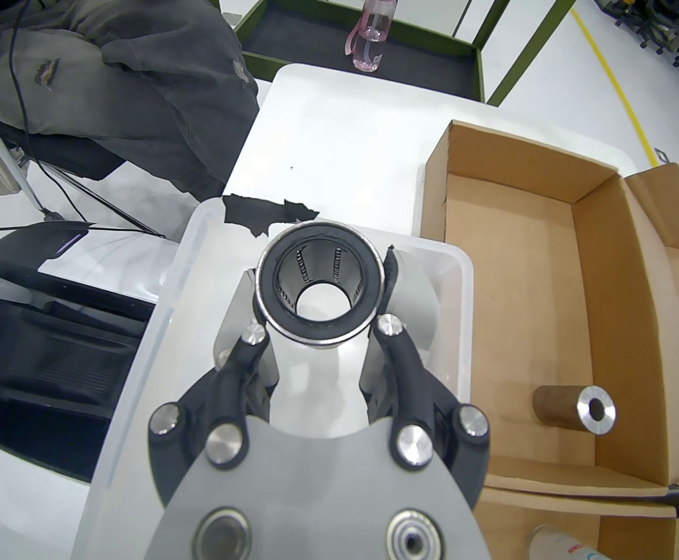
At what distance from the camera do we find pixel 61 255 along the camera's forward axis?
471mm

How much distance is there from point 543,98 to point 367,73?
4.828 feet

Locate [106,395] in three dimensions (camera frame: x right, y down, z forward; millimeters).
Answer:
(-449, 250, 478)

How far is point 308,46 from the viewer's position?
0.682 meters

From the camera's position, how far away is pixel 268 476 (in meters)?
0.052

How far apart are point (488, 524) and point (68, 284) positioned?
0.716 m

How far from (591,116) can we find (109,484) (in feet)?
7.869

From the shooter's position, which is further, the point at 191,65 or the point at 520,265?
the point at 191,65

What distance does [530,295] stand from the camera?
271 millimetres

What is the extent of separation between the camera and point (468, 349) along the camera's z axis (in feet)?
0.508

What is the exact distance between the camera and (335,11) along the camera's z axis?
70.2 cm

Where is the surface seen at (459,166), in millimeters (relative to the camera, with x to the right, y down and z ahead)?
(158, -129, 307)

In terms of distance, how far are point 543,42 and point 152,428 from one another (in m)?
0.712

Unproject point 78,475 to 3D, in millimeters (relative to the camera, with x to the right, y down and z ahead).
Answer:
(-426, 347, 377)

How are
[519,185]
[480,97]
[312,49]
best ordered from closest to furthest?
1. [519,185]
2. [480,97]
3. [312,49]

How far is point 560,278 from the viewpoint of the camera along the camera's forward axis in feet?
0.919

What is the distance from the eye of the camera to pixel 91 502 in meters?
0.111

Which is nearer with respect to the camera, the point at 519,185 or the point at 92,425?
the point at 519,185

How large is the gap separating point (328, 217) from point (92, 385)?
1.911 feet

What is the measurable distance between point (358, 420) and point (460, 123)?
1.034 feet

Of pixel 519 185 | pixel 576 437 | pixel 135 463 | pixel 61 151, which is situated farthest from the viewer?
pixel 61 151

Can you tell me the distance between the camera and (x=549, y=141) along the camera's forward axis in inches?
14.15

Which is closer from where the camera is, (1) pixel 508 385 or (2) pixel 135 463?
(2) pixel 135 463
